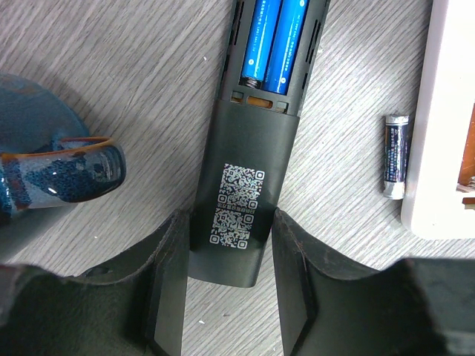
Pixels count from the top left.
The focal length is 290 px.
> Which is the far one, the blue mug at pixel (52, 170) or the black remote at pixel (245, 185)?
That would be the black remote.
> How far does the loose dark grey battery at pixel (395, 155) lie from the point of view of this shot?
I'd say 14.3 cm.
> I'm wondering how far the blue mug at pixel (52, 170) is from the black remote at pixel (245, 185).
The distance is about 7.9 cm.
